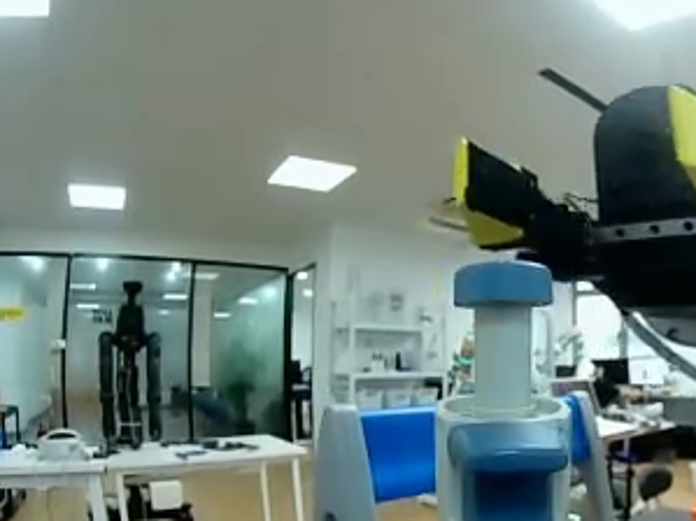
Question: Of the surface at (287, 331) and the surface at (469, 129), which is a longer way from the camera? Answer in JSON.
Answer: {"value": "surface at (287, 331)"}

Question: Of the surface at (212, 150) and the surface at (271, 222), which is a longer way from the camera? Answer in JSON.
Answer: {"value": "surface at (271, 222)"}

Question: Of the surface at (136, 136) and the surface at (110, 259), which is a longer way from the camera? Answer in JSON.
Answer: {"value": "surface at (110, 259)"}

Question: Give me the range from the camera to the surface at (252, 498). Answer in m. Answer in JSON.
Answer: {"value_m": 3.58}

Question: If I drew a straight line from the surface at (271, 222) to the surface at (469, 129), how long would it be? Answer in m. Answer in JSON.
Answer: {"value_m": 2.82}

